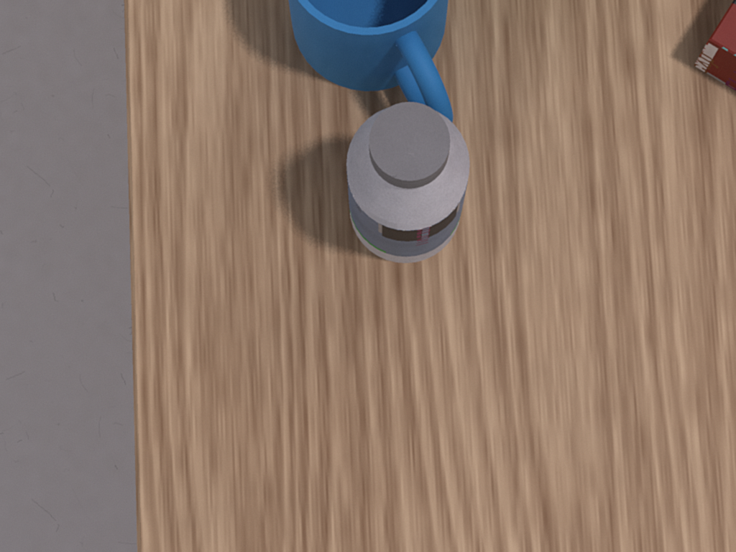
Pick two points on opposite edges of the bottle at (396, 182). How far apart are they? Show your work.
Real size: about 4.6 cm
Edges: (348, 182), (466, 182)
Size in pixels = 466 - 348 = 118 px
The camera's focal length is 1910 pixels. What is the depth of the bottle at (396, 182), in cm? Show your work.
Distance = focal length * real size / size in pixels = 1910 * 4.6 / 118 = 74.5 cm
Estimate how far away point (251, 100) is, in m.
0.830
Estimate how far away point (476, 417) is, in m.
0.805
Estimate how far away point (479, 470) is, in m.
0.801
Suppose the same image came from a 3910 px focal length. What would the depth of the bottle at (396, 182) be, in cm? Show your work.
Distance = focal length * real size / size in pixels = 3910 * 4.6 / 118 = 152.4 cm
